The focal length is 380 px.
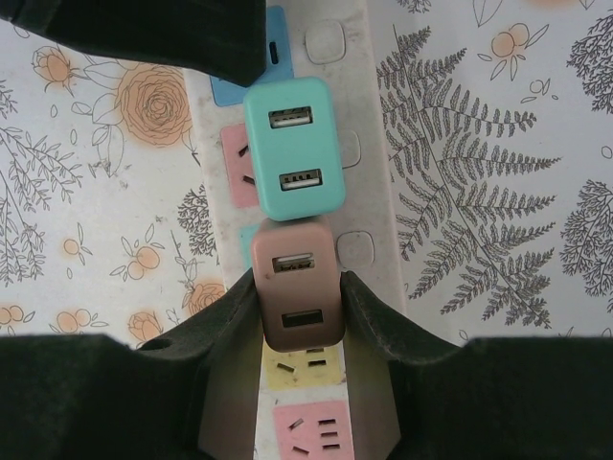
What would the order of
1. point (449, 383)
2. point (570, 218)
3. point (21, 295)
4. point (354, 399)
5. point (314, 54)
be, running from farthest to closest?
point (21, 295)
point (570, 218)
point (314, 54)
point (354, 399)
point (449, 383)

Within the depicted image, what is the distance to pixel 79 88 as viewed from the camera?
186 millimetres

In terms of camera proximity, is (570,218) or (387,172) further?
(570,218)

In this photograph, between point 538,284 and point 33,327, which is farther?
point 33,327

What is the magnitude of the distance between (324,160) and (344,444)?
13.6 cm

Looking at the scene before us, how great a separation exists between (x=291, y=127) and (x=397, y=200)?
9.3cm

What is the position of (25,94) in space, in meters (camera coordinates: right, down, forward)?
(-0.143, -0.068, 0.188)

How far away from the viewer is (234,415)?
86mm

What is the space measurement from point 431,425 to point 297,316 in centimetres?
6.8

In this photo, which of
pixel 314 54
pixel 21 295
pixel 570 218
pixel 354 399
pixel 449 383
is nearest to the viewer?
pixel 449 383

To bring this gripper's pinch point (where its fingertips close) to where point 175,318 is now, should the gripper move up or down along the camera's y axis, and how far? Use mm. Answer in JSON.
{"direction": "down", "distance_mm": 29}

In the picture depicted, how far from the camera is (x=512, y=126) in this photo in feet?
0.57

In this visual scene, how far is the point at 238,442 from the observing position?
3.61 inches

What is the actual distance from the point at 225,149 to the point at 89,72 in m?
0.09

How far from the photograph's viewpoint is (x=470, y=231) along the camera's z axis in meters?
0.18

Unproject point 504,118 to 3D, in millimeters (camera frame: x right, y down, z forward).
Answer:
(92, -52, 175)

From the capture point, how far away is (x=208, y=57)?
12.3 centimetres

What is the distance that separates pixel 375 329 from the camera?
0.09 m

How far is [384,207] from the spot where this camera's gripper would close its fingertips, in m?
0.04

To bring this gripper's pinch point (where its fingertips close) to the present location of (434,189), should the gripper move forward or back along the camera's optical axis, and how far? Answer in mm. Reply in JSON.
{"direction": "forward", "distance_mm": 33}

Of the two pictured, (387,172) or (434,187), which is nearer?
(387,172)

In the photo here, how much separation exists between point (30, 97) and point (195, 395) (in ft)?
0.66

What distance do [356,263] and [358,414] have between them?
0.223 feet

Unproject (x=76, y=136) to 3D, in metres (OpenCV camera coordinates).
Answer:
(-0.118, -0.047, 0.190)

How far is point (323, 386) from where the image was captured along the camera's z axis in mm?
167

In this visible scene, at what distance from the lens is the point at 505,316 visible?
189mm

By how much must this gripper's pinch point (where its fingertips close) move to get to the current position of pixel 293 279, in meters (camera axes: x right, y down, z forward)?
(-0.003, -0.004, -0.035)
